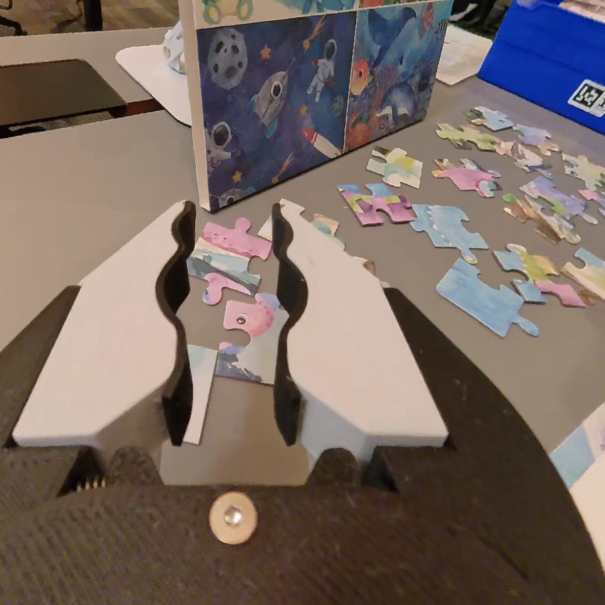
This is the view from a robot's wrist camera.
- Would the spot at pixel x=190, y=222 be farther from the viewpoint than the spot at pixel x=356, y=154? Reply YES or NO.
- NO
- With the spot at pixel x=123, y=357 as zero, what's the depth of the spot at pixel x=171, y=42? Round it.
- approx. 26 cm
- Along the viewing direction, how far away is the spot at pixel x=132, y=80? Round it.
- approx. 34 cm
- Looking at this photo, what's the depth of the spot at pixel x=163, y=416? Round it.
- approx. 7 cm
